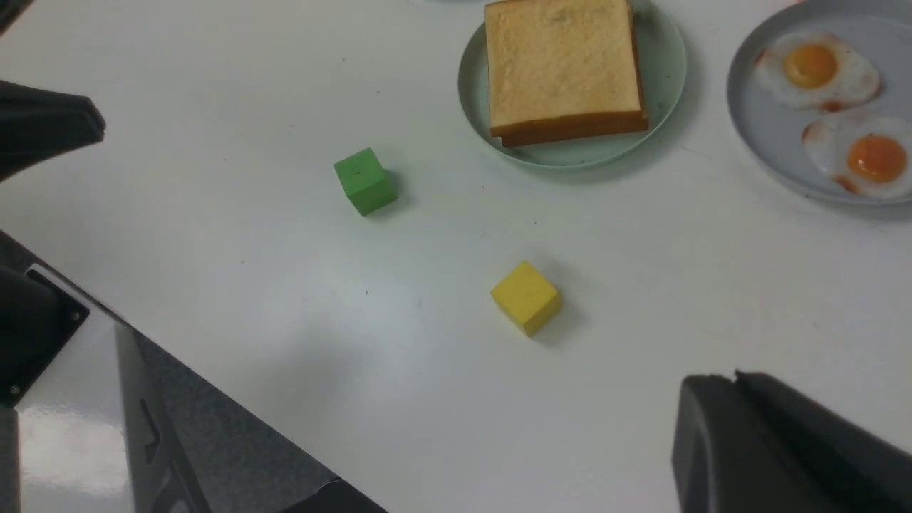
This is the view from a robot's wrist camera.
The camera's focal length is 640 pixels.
Give your best guess for how wide the green cube near (364, 181) is. [centimeters]
=> I'd put it at 3.7cm.
2cm: is the yellow cube near (526, 297) wider than that? Return a boolean.
=> True
distance the yellow cube near (526, 297) and the green cube near (364, 181)
[centimeters]
=> Looks like 16.4cm.
